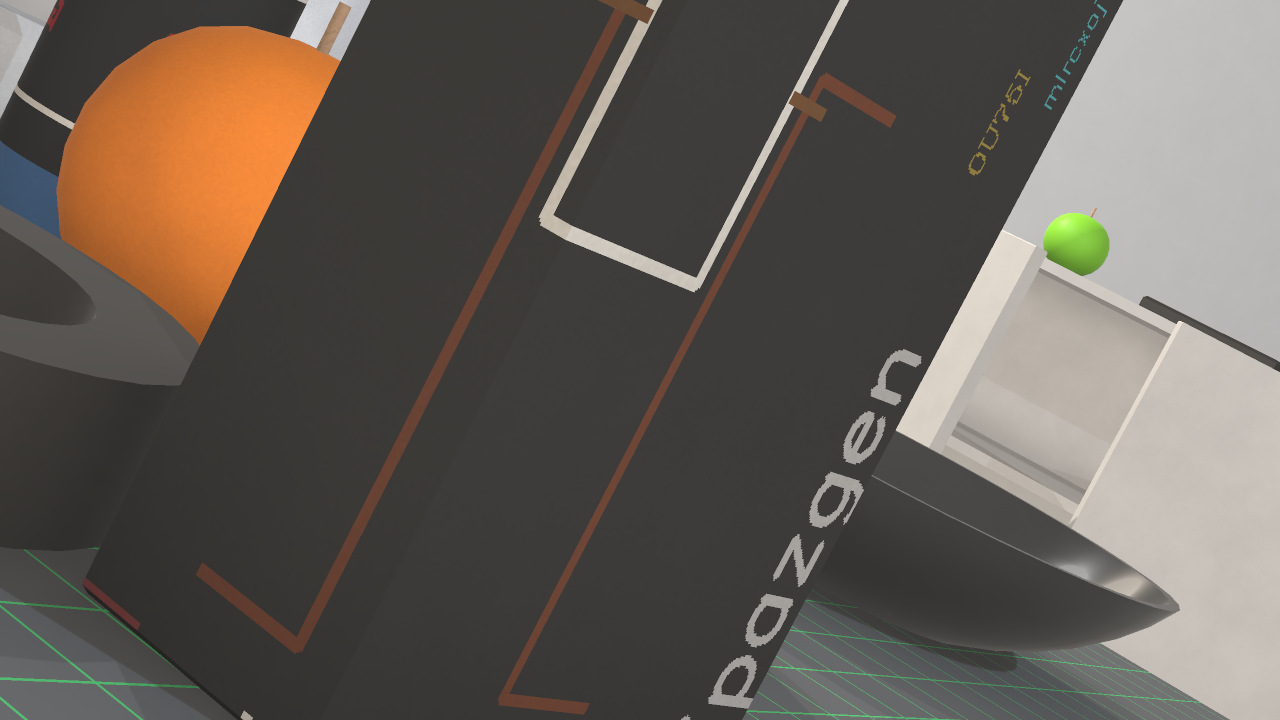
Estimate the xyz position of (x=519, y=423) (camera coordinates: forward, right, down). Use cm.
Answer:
(26.0, -1.4, 0.7)

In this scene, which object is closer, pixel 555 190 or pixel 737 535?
pixel 555 190

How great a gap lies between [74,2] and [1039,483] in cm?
161.9

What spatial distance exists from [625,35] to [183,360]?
96 mm

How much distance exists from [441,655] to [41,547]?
0.06 metres

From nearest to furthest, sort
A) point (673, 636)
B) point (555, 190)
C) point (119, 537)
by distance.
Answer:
point (555, 190) → point (119, 537) → point (673, 636)

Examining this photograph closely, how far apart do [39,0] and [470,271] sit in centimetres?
34.8

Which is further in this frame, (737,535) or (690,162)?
(737,535)

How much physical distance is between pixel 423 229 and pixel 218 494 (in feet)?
0.13

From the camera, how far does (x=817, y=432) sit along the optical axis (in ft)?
1.01

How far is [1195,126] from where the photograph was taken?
4.55 meters

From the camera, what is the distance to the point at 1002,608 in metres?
0.53

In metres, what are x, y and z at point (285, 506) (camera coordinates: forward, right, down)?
(0.266, -0.041, 0.017)

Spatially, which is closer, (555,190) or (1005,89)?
(555,190)

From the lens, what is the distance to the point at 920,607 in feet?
1.78

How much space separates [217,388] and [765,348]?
68 mm

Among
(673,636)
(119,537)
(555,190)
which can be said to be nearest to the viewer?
(555,190)

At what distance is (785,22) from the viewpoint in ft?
0.86

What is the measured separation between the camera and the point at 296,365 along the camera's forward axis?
0.882ft

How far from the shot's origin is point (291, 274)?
0.893ft

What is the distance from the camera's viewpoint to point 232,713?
26.5 cm

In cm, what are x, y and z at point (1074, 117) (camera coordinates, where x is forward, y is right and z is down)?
(445.3, 84.2, -47.0)

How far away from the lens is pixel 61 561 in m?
0.29
